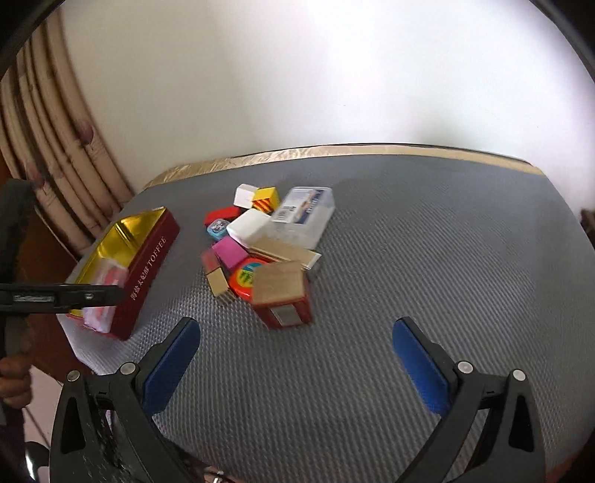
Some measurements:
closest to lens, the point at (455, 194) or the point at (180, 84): The point at (455, 194).
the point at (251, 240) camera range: 0.27 m.
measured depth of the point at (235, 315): 0.23 m.
